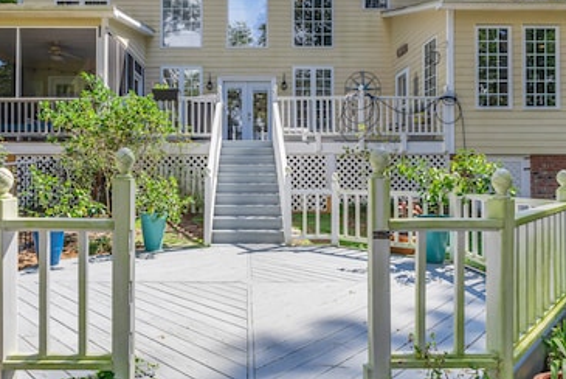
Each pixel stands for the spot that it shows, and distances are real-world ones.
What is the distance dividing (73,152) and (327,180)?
5.49 meters

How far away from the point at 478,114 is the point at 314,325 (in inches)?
338

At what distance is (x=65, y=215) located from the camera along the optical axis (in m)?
5.13

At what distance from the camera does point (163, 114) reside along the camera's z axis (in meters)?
6.71

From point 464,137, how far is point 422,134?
100 cm

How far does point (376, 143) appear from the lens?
9.95 m

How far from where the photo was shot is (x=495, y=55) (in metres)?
10.4

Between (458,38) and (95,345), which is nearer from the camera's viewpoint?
(95,345)

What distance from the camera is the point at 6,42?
39.9ft

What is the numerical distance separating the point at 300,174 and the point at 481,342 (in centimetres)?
684

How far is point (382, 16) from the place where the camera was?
13.0 m

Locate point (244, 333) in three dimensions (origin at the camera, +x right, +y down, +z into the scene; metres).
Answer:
(-0.29, 1.02, 3.32)

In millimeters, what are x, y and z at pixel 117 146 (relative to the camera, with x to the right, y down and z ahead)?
(-2448, -636, 6404)

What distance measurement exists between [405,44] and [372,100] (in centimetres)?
377

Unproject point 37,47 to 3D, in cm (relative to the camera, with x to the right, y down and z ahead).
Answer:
(-732, -424, 1257)

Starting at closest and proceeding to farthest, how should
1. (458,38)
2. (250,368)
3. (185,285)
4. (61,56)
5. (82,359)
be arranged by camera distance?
1. (82,359)
2. (250,368)
3. (185,285)
4. (458,38)
5. (61,56)

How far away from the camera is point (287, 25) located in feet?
42.8

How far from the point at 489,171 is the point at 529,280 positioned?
8.92 ft

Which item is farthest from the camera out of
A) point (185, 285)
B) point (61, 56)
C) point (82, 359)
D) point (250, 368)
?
point (61, 56)

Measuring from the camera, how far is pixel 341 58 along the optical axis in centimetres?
1320

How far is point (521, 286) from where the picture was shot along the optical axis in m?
2.84

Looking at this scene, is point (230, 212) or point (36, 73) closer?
point (230, 212)
